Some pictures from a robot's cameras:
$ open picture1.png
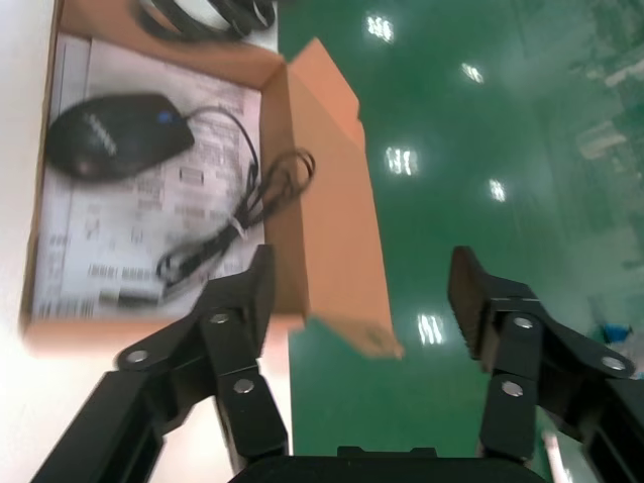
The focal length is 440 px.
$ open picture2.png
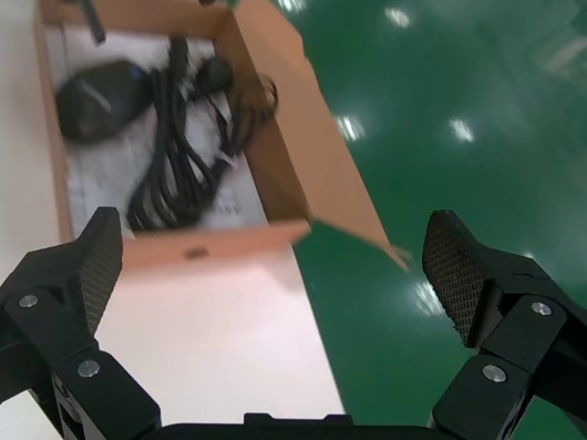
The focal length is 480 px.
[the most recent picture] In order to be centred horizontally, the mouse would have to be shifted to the right.
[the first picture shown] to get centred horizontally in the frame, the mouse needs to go right.
